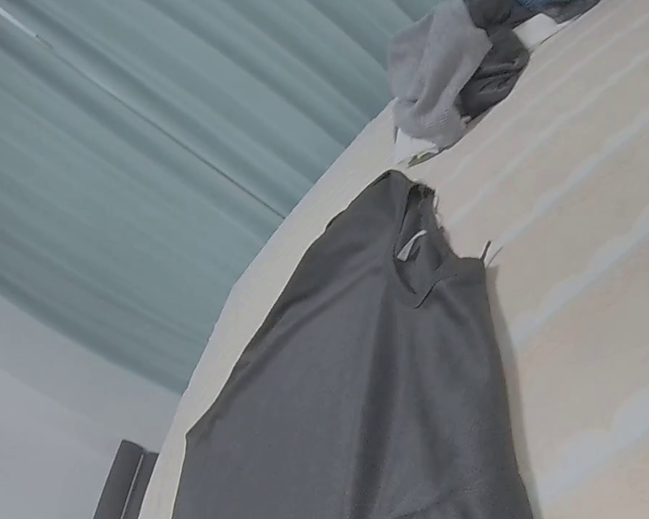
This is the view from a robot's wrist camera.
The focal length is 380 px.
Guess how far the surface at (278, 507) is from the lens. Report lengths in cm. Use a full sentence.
The distance between the lens and the surface at (278, 507) is 25.6 cm.
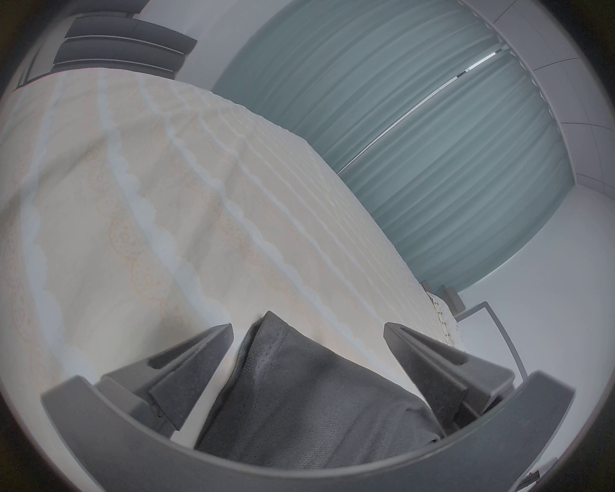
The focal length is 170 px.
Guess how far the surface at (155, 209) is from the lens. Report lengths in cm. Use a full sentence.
The distance between the lens and the surface at (155, 209) is 8.8 cm.
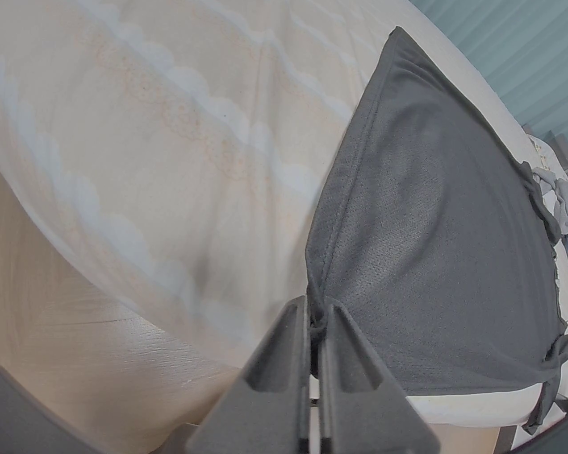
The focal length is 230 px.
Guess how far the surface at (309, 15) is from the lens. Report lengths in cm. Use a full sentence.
The distance between the lens and the surface at (309, 15) is 17.6 cm.
